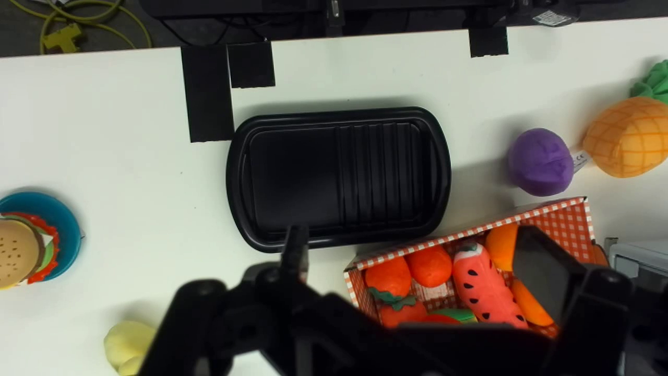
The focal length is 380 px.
| the black tray span across | 16cm |
| the black tray distance to camera | 47cm |
| camera range to the orange-red checked basket | 44cm |
| the leaf-topped red toy near (483, 291) range from camera | 44cm |
| physical length of the black tray | 26cm |
